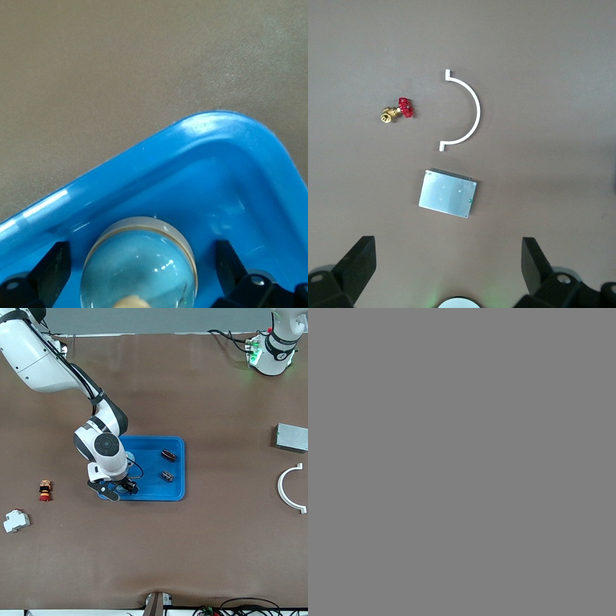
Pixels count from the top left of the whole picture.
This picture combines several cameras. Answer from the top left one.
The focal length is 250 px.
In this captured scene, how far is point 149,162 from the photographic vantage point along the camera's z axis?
114 millimetres

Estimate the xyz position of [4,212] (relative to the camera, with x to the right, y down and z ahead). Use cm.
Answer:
(-9.2, 3.6, 15.3)

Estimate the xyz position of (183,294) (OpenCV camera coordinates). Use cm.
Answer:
(1.4, 6.5, 11.4)

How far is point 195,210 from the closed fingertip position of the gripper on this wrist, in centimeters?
4.6

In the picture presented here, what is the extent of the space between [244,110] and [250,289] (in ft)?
0.303

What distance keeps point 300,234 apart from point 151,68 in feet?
0.380

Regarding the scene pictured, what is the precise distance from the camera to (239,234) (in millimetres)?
143

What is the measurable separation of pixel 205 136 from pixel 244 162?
1.04 inches

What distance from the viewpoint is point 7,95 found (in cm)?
15.0

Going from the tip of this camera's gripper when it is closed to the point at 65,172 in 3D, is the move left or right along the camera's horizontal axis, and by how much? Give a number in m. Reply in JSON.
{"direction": "left", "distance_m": 0.046}

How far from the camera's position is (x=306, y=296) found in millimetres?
91

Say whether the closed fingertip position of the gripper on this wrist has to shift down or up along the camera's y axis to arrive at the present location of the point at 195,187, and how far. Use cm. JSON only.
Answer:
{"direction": "up", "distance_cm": 4.1}

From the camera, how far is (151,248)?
116mm

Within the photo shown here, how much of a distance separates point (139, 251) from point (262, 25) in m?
0.140

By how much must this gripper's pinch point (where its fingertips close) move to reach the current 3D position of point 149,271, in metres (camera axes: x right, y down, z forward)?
(0.005, -0.007, -0.052)

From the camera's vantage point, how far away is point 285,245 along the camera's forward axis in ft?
0.415

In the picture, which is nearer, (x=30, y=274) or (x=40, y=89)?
(x=30, y=274)

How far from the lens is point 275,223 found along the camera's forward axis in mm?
125

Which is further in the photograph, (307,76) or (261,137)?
(307,76)

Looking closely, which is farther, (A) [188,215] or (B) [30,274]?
(A) [188,215]

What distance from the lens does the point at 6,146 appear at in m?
0.151

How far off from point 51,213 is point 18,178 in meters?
0.051

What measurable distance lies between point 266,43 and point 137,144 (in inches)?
3.82

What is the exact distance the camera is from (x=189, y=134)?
0.113 meters

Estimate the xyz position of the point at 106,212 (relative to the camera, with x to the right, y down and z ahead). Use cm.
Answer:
(-2.8, 3.4, 14.5)
